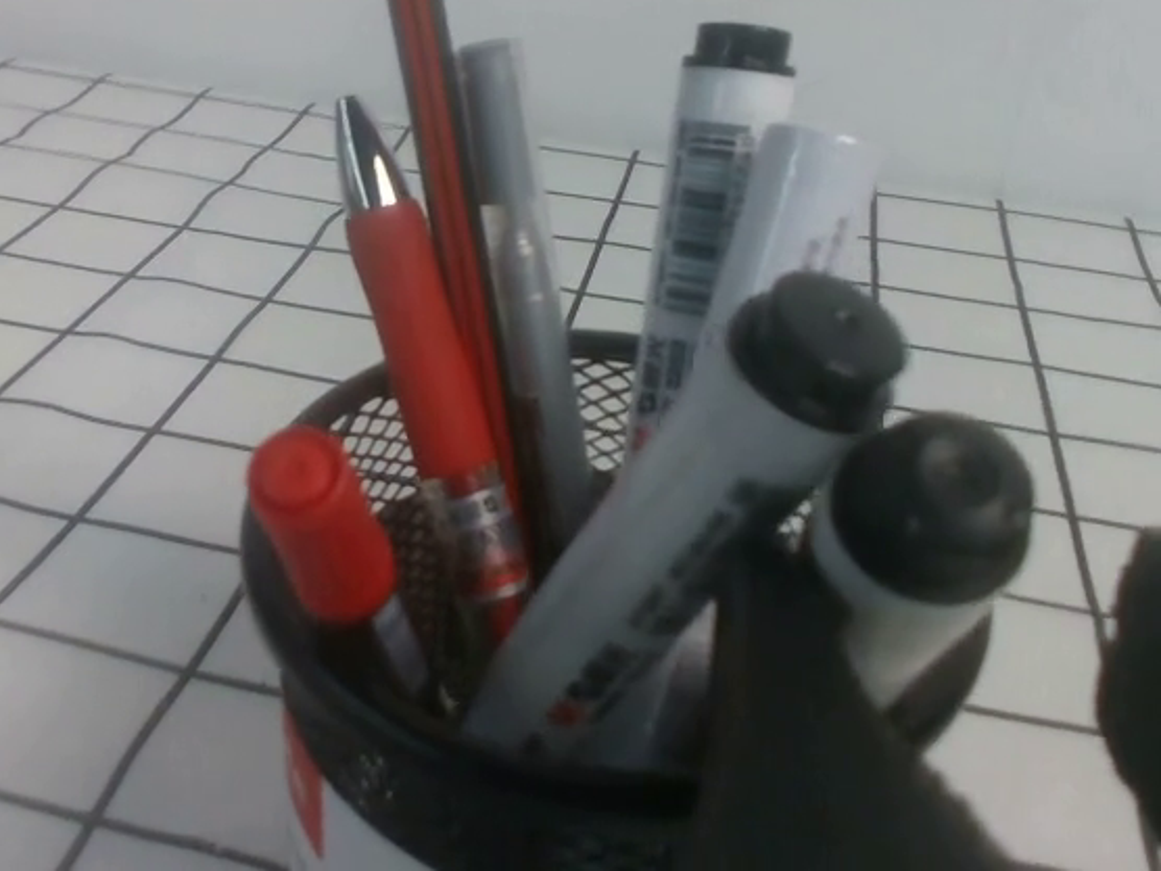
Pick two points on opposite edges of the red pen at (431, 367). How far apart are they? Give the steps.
Real size ≈ 1.1 cm
Edges: (391, 380), (467, 357)
Size in the image = √((467 - 391)² + (380 - 357)²) = 79 px
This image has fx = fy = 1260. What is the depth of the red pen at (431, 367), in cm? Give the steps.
Depth = focal length × real size / size in the image = 1260 × 1.1 / 79 = 17.5 cm
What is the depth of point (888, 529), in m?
0.10
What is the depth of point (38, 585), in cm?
29.7
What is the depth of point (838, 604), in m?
0.10
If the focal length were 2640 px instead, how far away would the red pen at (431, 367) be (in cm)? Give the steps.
Depth = focal length × real size / size in the image = 2640 × 1.1 / 79 = 36.8 cm
